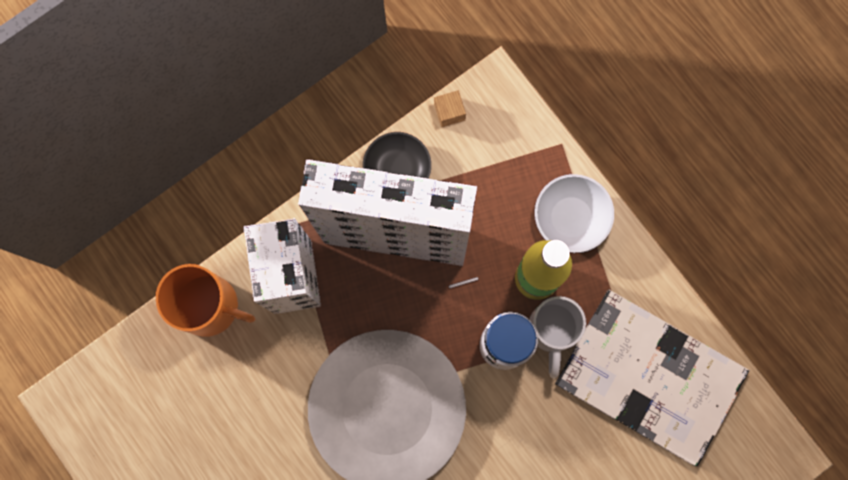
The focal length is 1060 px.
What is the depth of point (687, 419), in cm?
140.0
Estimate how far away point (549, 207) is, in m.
1.455
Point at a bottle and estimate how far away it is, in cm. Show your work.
Location: (543, 269)
Opposite edges: (526, 252), (560, 285)
Span in the image = sqrt((560 - 526)**2 + (285 - 252)**2) = 47 px
True span ~ 5.7 cm
Distance = focal length * true span / span in the image = 1060 * 5.7 / 47 = 128.6 cm
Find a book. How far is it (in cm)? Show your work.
Location: (652, 378)
Opposite edges: (582, 338), (722, 418)
Span in the image = sqrt((722 - 582)**2 + (418 - 338)**2) = 161 px
True span ~ 21.1 cm
Distance = focal length * true span / span in the image = 1060 * 21.1 / 161 = 138.9 cm
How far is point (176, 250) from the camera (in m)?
2.168
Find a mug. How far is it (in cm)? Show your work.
Location: (198, 301)
Opposite edges: (172, 269), (219, 332)
Span in the image = sqrt((219 - 172)**2 + (332 - 269)**2) = 79 px
True span ~ 10.5 cm
Distance = focal length * true span / span in the image = 1060 * 10.5 / 79 = 140.9 cm
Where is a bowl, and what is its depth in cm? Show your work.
Location: (398, 155)
Opposite edges: (367, 148), (430, 157)
Span in the image = sqrt((430 - 367)**2 + (157 - 148)**2) = 64 px
True span ~ 8.7 cm
Distance = focal length * true span / span in the image = 1060 * 8.7 / 64 = 144.1 cm
